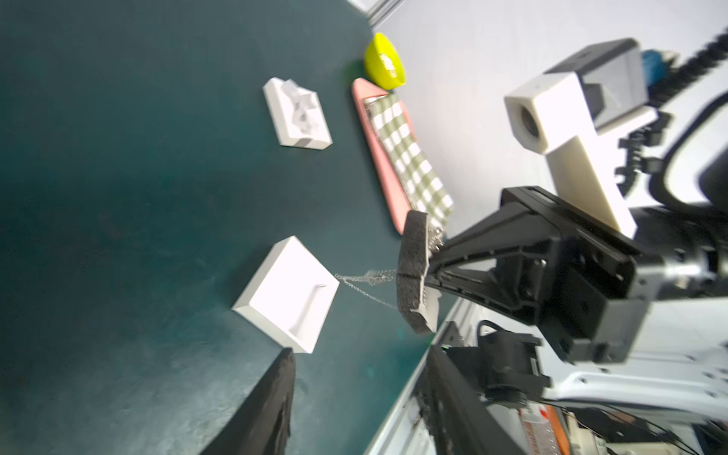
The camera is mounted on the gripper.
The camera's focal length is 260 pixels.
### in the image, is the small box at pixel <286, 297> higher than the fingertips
Yes.

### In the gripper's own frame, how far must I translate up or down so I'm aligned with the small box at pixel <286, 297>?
The gripper's vertical error to the small box at pixel <286, 297>, expressed in its own frame, is 8.3 cm down.

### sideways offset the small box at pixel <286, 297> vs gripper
Roughly 7.0 cm to the left for the small box at pixel <286, 297>.

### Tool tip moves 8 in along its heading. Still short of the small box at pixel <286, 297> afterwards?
No.

